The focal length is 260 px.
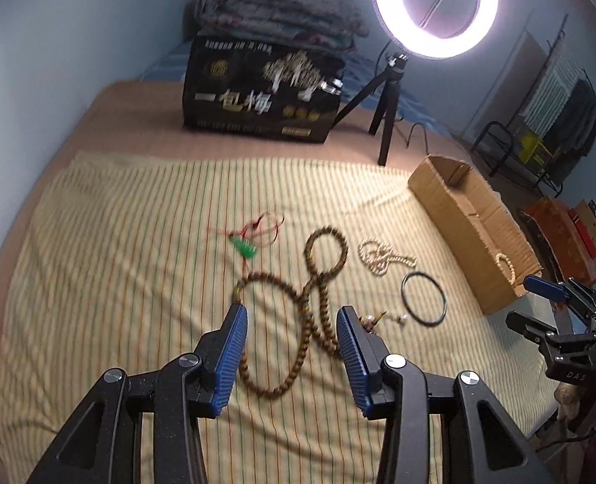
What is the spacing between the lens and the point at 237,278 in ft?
0.77

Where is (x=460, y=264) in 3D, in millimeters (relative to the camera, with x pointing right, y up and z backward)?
(239, -32, -326)

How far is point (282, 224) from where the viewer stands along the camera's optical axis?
28.6cm

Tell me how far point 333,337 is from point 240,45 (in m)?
0.39

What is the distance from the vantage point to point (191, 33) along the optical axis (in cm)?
75.9

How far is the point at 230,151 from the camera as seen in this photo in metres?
0.34

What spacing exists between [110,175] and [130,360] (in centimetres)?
22.6

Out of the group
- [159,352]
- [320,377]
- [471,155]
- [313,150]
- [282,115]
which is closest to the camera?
[159,352]

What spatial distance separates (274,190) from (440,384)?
11.06 inches

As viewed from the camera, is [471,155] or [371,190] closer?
[371,190]

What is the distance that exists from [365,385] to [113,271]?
0.764 feet

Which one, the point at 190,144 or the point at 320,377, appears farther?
the point at 190,144

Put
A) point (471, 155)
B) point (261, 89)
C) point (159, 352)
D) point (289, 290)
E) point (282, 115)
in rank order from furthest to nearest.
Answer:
1. point (471, 155)
2. point (282, 115)
3. point (261, 89)
4. point (289, 290)
5. point (159, 352)

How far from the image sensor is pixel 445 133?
0.74 m

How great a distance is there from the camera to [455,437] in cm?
4.9

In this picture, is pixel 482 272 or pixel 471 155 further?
pixel 471 155

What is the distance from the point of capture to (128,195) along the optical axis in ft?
0.81

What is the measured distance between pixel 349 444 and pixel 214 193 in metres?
0.29

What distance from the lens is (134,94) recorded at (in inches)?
14.99

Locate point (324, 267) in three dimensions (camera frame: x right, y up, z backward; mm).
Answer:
(27, -26, -268)

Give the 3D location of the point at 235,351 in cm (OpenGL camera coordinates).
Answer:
(-2.4, -4.2, -9.1)

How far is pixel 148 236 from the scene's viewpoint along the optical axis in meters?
0.23

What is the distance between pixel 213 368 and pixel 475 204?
0.53 metres
